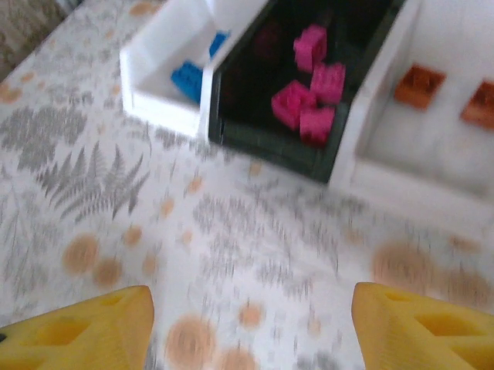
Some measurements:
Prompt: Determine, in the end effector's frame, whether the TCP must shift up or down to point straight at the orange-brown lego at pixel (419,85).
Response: Up.

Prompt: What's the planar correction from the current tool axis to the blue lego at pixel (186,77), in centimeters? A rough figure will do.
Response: Left 7 centimeters, up 4 centimeters.

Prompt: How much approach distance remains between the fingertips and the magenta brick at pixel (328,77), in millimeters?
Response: 246 millimeters.

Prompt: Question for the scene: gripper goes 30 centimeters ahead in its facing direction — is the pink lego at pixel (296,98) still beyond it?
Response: No.

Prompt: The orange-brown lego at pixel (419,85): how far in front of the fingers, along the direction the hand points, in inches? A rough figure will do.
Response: 8 inches.

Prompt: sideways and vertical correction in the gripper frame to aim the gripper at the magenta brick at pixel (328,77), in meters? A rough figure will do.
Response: Right 0.08 meters, up 0.04 meters.

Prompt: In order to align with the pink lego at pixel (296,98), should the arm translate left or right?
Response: Right.

